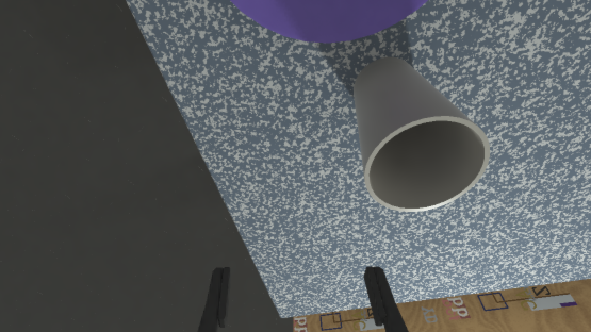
The separation between the fingertips and the cup measures 19.6 centimetres.
Comparing point (232, 163) with point (497, 163), the fingertips are nearer to point (232, 163).
The gripper's remaining advance to be level with point (371, 2) is 20.2 centimetres.
Point (371, 2) is positioned to the gripper's right.
